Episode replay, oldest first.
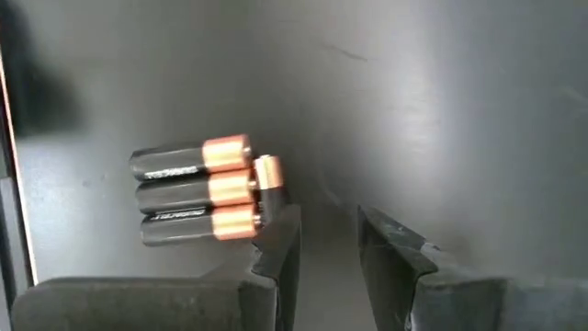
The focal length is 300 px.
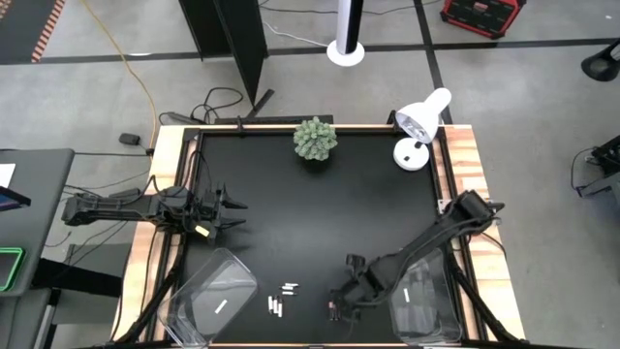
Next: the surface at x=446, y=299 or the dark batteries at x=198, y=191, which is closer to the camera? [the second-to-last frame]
The surface at x=446, y=299.
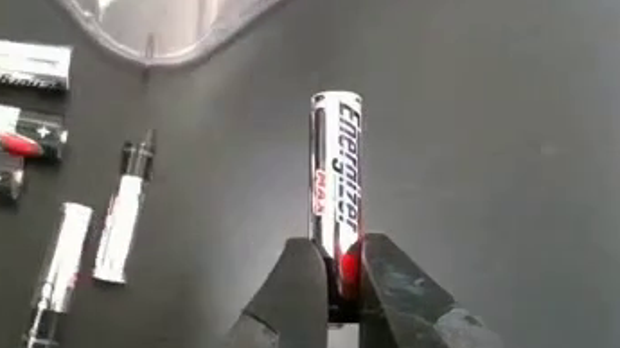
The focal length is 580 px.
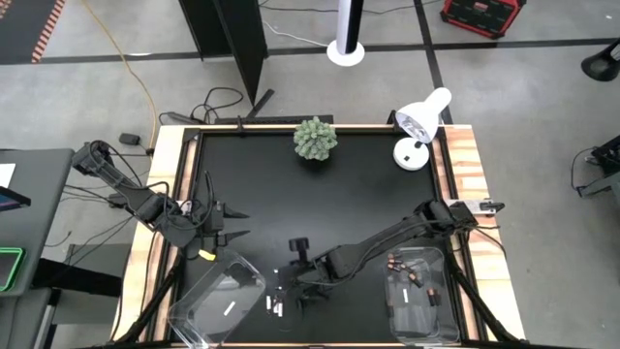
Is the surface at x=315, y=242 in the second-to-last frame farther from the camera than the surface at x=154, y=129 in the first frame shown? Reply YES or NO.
NO.
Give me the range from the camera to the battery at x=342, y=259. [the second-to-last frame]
10 centimetres.
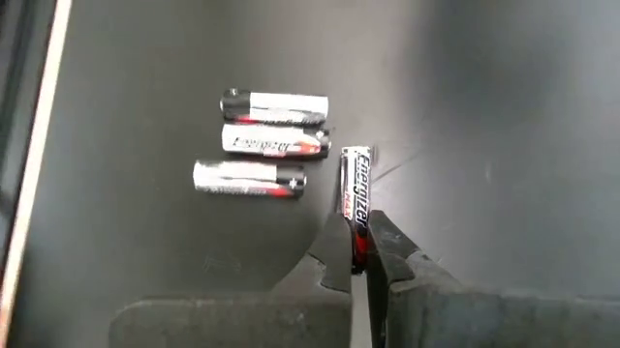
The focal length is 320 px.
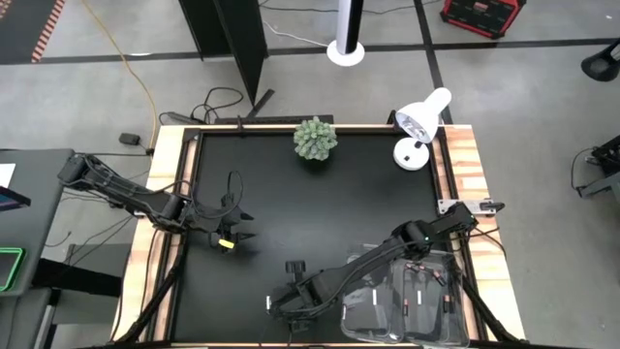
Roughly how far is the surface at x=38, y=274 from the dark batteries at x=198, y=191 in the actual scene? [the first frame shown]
10 centimetres.
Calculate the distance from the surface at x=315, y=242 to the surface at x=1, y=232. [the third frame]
11 centimetres.
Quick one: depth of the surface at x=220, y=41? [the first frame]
13 centimetres.
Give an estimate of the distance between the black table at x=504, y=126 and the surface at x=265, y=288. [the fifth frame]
15 centimetres.
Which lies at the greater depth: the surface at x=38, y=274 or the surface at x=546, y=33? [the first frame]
The surface at x=38, y=274.
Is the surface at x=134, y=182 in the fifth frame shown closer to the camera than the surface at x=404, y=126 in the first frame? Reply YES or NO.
NO.
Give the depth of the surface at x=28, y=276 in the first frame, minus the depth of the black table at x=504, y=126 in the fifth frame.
-3 centimetres.
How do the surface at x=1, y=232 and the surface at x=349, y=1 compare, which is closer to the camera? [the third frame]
The surface at x=1, y=232.
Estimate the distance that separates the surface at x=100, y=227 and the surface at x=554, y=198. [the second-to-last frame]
23 centimetres.
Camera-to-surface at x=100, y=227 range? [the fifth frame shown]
14 centimetres.
